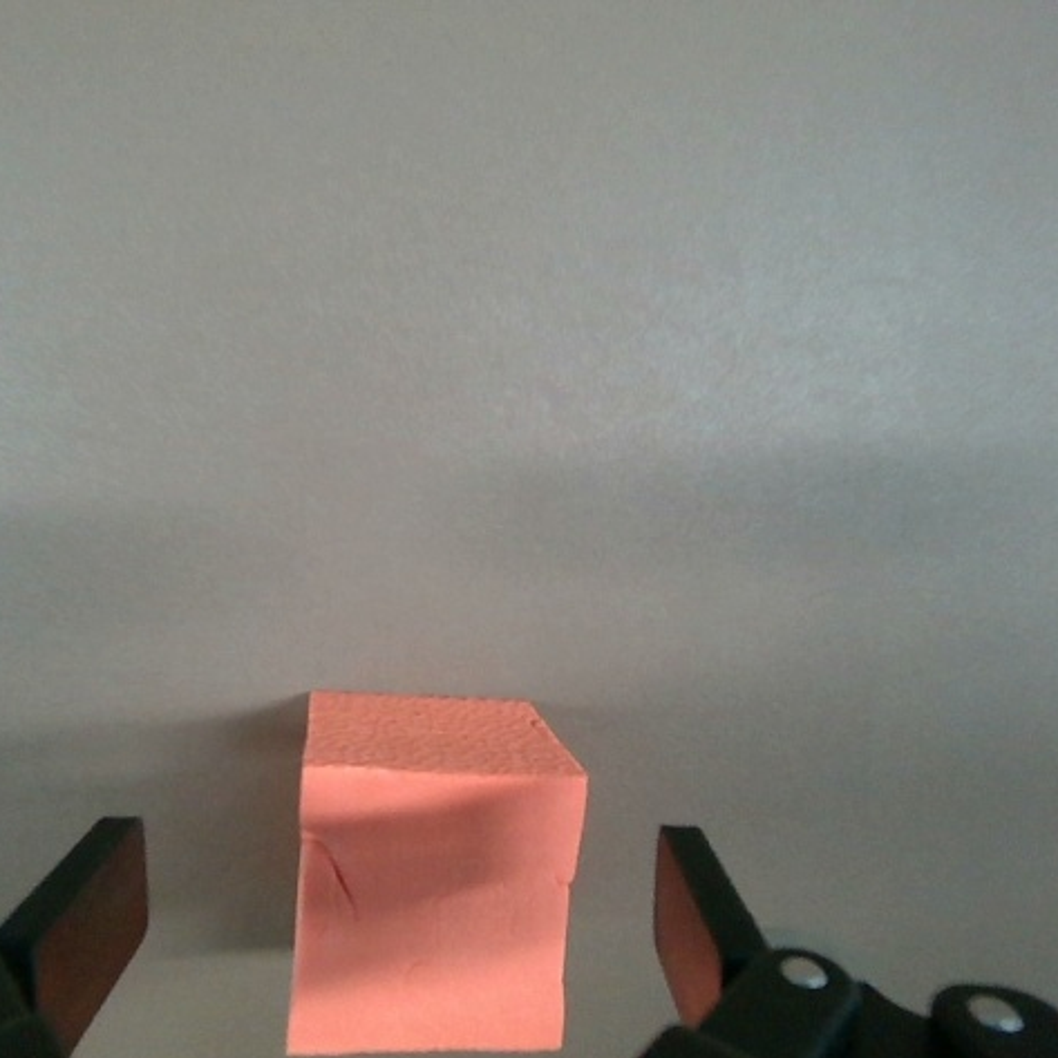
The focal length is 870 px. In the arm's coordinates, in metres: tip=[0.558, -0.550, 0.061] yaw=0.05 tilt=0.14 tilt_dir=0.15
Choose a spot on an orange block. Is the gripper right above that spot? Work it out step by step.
Orange block: pixel (439, 875)
Going straight down, the gripper lands at: (400, 861)
Gap right in the picture ≈ 0.008 m
Gap up in the picture ≈ -0.003 m
Picture right, in the arm's axes = (cos(yaw), sin(yaw)) = (cos(0.05), sin(0.05)) = (0.999, 0.050)
Picture up, in the arm's axes = (-sin(yaw), cos(yaw)) = (-0.050, 0.999)
Move = gap right × picture right + gap up × picture up = 0.008 × (0.999, 0.050) + (-0.003) × (-0.050, 0.999) = (0.008, -0.003) m
Goal = tip + move = (0.558, -0.550) + (0.008, -0.003) = (0.566, -0.553) m
Distance to move = √(0.008² + (-0.003)²) = 0.009 m
Lined up (within 0.02 m)? 0.009 < 0.02, so yes
